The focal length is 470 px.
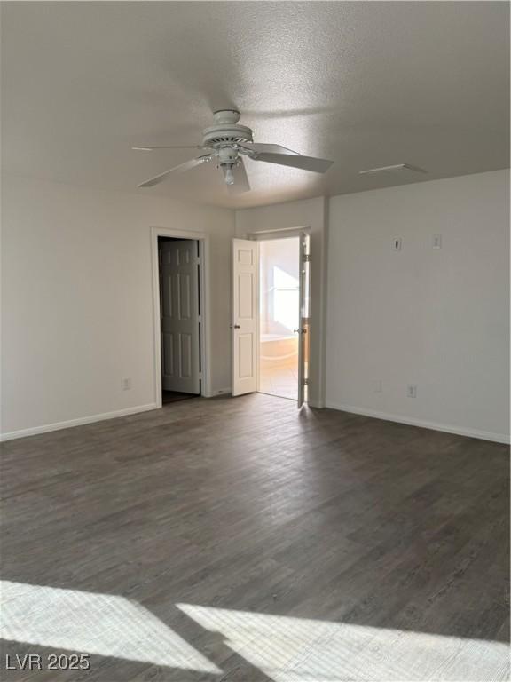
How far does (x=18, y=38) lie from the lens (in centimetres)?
200

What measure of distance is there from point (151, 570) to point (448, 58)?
2.92 m

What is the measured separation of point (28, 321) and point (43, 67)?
111 inches

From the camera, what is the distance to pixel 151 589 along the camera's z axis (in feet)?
7.51

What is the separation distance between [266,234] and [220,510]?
409cm

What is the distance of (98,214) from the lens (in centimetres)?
496

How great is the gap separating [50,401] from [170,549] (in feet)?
8.90

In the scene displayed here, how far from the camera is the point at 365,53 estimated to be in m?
2.14

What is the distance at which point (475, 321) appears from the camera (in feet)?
14.6

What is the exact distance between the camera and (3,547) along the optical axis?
2.66m

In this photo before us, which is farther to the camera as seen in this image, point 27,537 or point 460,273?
point 460,273

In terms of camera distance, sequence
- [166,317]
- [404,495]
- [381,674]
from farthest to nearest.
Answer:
[166,317] → [404,495] → [381,674]

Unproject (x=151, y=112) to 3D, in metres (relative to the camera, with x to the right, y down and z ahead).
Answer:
(-0.62, -1.37, 2.79)

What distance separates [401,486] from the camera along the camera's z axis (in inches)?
136

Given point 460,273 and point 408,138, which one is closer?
point 408,138

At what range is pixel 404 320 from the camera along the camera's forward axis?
4938mm

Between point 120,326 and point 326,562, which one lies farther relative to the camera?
point 120,326

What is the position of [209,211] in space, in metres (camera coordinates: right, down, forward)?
(-0.59, -1.68, 6.07)

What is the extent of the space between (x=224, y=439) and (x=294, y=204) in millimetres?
3013

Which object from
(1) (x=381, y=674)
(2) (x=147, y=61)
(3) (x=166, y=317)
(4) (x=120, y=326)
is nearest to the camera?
(1) (x=381, y=674)

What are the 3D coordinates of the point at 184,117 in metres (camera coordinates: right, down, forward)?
(-0.43, -1.37, 2.85)

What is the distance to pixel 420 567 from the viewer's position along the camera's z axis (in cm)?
245

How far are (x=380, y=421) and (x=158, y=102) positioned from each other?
3847 mm
